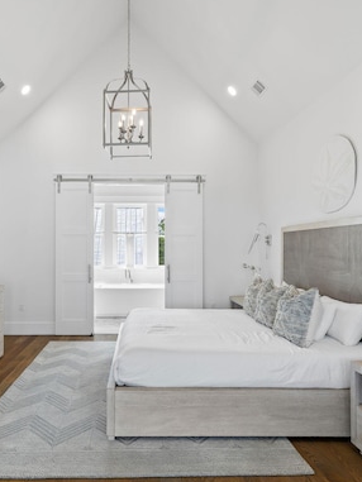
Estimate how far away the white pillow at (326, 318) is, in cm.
307.4
